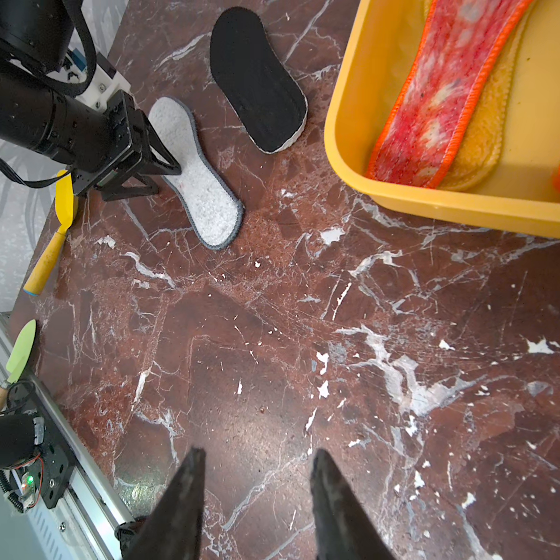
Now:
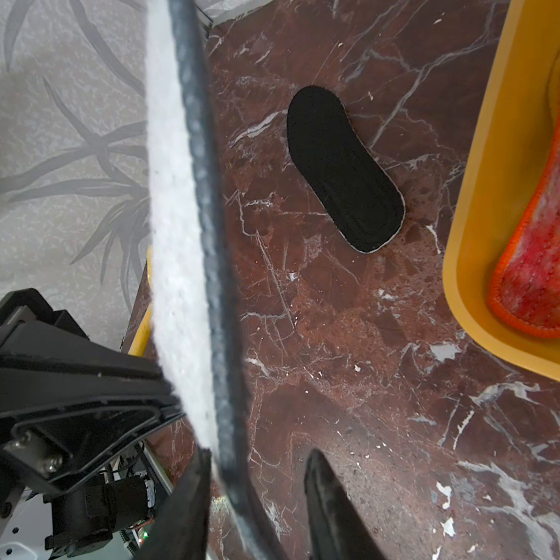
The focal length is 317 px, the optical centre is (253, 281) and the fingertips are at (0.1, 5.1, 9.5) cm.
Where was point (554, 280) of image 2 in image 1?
[415, 151]
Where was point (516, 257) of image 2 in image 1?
[390, 135]
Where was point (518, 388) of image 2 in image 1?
[386, 256]
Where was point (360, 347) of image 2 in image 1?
[261, 244]
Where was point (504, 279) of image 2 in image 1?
[379, 156]
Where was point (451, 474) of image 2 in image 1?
[329, 342]
